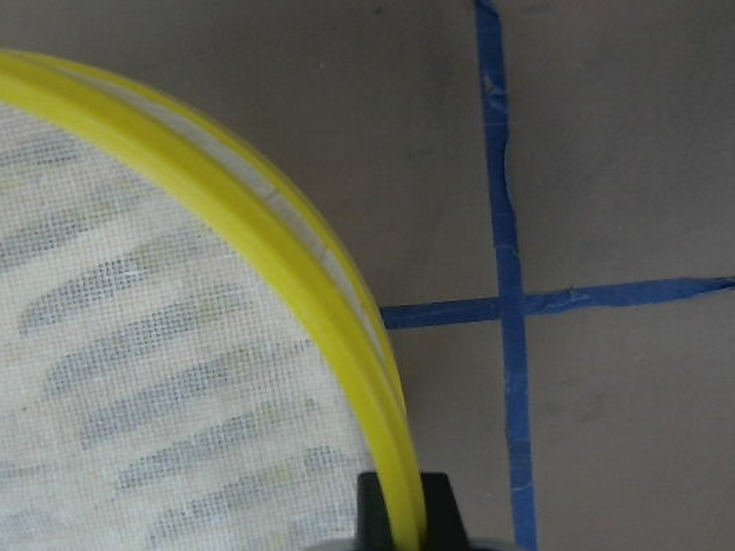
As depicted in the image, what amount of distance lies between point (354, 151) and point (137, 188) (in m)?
0.137

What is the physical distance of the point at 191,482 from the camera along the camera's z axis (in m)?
0.160

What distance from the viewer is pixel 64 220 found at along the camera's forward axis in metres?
0.141

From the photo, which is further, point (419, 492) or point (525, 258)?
point (525, 258)

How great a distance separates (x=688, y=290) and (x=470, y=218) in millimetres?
97

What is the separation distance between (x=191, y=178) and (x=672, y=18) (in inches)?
8.87

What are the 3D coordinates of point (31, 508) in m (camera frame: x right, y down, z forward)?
(-0.086, 0.059, 0.161)

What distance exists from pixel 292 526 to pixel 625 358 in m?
0.177

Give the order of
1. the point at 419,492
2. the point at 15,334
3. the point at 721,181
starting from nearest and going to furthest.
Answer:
the point at 419,492 → the point at 15,334 → the point at 721,181

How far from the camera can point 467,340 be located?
27.8 centimetres

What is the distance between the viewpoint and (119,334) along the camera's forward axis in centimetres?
15.0

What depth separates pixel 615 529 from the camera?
292 mm

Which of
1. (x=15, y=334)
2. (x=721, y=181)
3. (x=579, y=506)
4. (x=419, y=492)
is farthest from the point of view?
(x=579, y=506)

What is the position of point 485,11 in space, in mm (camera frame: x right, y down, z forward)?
(46, -104, 255)

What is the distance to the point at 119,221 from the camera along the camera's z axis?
141 mm

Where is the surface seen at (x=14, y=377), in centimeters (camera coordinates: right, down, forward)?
(-8.5, 2.5, 15.3)

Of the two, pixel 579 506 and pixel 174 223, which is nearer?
pixel 174 223

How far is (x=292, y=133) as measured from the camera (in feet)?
0.864

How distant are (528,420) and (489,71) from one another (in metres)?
0.149

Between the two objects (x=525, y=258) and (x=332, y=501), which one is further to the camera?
(x=525, y=258)

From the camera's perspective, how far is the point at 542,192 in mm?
266

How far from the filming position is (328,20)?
25.6cm

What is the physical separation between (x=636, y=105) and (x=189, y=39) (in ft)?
0.593
